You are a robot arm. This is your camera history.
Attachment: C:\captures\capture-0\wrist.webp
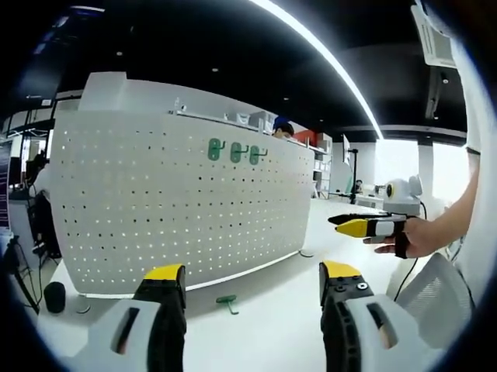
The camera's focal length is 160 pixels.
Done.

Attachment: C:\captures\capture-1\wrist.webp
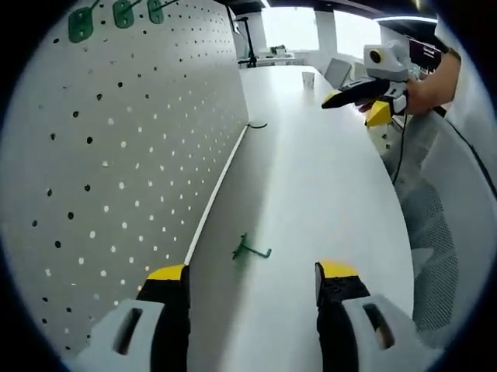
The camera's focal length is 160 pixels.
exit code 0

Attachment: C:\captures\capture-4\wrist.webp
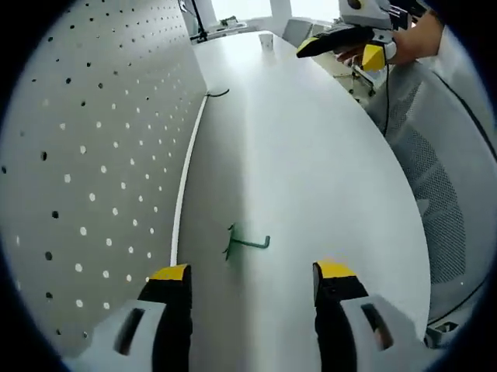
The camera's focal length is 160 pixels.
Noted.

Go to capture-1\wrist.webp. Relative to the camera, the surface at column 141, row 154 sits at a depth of 13.2 centimetres.
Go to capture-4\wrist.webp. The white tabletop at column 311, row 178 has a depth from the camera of 20.3 centimetres.
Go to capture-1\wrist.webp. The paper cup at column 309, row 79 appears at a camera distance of 65.6 centimetres.
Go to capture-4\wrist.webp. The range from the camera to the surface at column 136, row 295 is 9.7 centimetres.
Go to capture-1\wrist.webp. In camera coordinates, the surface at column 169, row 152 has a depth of 17.1 centimetres.
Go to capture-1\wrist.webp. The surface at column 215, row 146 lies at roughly 28.4 centimetres from the camera.
